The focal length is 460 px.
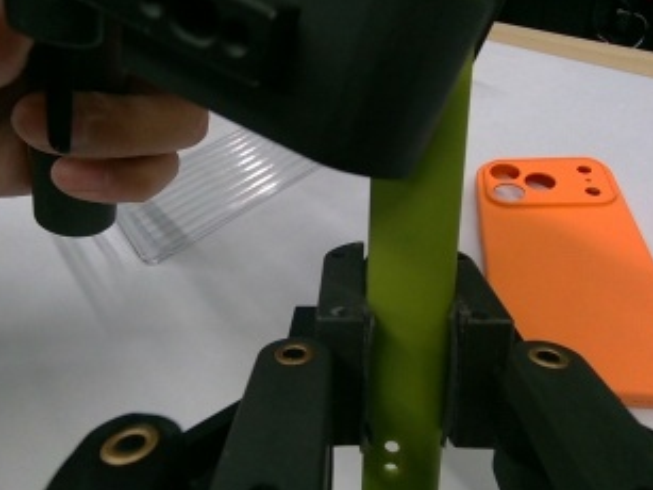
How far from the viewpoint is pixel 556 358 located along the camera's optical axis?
0.225 ft

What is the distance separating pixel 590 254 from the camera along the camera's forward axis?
0.694 ft

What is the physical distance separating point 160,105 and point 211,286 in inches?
4.74

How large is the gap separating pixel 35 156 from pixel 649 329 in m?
0.24

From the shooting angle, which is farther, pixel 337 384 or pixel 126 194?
pixel 126 194

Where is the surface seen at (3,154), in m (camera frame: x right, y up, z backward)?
(-0.112, 0.031, -0.165)

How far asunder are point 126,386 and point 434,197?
0.20 m

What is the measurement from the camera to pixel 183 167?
348 millimetres

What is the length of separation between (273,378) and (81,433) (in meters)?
0.18

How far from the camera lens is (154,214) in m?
0.31

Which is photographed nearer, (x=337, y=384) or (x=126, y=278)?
(x=337, y=384)

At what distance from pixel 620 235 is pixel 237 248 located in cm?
20.3

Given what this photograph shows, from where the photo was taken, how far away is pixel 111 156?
0.496ft

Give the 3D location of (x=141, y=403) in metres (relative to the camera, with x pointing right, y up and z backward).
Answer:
(-0.082, -0.071, -0.209)

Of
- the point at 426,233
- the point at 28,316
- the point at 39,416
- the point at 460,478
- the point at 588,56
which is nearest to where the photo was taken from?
the point at 426,233

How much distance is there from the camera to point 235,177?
1.071 ft

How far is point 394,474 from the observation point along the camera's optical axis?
0.277ft

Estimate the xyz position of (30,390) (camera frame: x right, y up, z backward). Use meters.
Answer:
(-0.141, -0.070, -0.226)

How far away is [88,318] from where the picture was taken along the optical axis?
0.25m

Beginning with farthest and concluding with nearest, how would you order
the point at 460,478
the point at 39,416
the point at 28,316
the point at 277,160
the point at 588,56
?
the point at 588,56 → the point at 277,160 → the point at 28,316 → the point at 39,416 → the point at 460,478

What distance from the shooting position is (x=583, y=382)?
6.2 centimetres

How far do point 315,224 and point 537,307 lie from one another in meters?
0.13

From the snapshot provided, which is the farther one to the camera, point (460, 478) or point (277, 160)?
point (277, 160)
